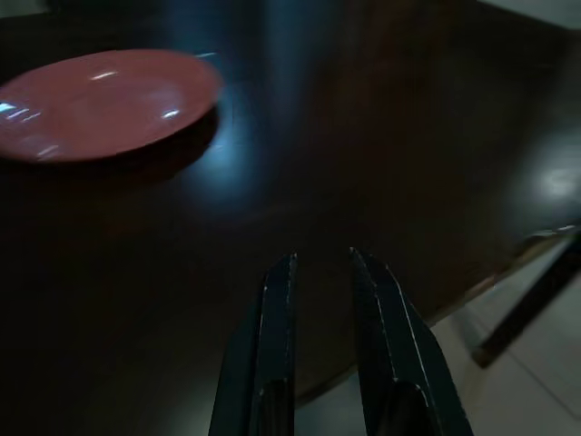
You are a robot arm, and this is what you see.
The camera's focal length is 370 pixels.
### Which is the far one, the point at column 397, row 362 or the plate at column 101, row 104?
the plate at column 101, row 104

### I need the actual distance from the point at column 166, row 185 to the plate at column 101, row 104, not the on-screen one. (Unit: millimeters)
139 millimeters

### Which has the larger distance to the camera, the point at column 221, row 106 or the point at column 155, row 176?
the point at column 221, row 106

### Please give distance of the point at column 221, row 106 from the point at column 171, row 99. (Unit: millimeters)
48 millimeters

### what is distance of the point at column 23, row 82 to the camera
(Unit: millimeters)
347 millimeters

